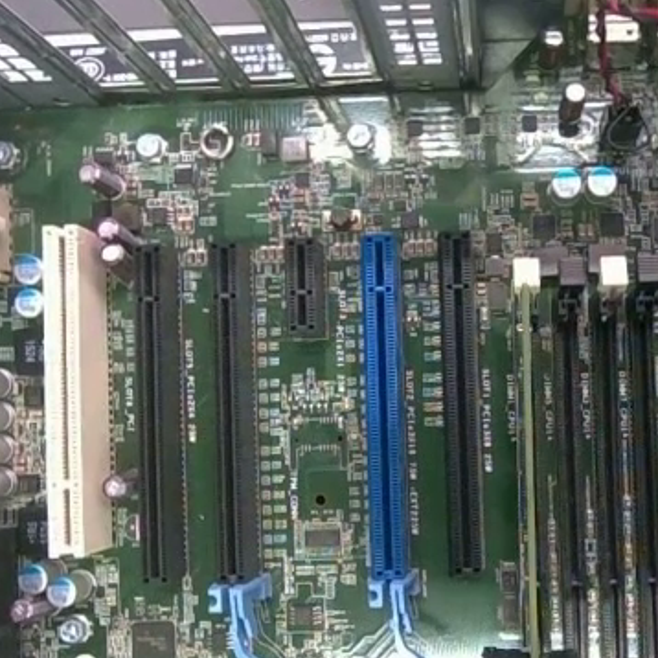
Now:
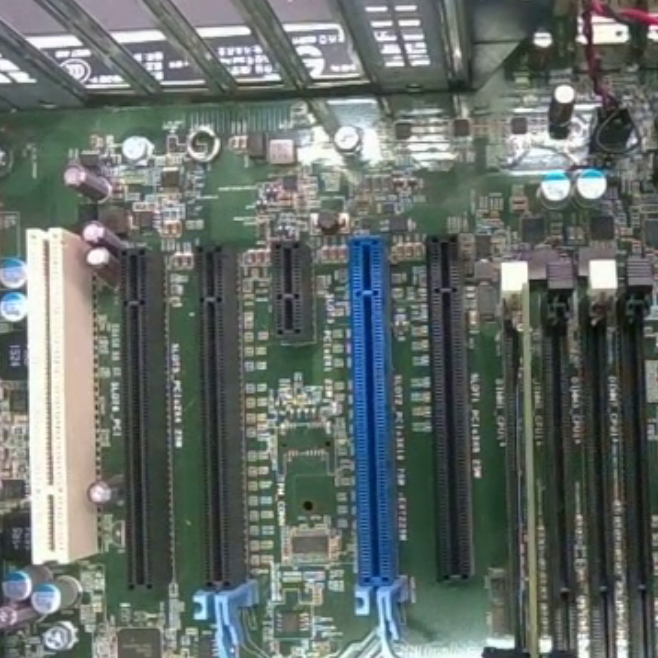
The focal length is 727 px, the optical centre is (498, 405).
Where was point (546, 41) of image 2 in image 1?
[557, 40]
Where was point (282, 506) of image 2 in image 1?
[295, 500]
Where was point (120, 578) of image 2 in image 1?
[134, 571]
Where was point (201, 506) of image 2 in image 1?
[214, 500]
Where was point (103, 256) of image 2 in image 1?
[118, 252]
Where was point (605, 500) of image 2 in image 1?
[615, 495]
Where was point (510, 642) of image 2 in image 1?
[517, 638]
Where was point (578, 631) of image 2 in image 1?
[588, 624]
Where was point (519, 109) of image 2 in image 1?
[529, 107]
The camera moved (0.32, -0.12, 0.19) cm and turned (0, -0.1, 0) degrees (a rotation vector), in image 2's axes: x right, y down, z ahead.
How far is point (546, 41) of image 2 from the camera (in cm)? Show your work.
Same point in image 1: (557, 40)
Lens distortion: small
Corrected for the turn = (557, 40) rotated by (0, 0.1, 0) degrees = (558, 40)
Shift in x = 558 - 546 = 12 px
Pixels from centre = 558 - 498 = 60 px
Depth = (focal length * move right - pixels from centre * move ahead) / shift = (727 * 0.32 - 60 * 0.19) / 12 = (232.64 - 11.4) / 12 = 221.24 / 12 = 18.4 cm
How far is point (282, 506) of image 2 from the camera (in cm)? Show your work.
Same point in image 1: (295, 500)
Lens distortion: small
Corrected for the turn = (295, 500) rotated by (0, 0.1, 0) degrees = (296, 500)
Shift in x = 296 - 282 = 14 px
Pixels from centre = 296 - 498 = -202 px
Depth = (focal length * move right - pixels from centre * move ahead) / shift = (727 * 0.32 - (-202) * 0.19) / 14 = (232.64 - (-38.38)) / 14 = 271.02 / 14 = 19.4 cm
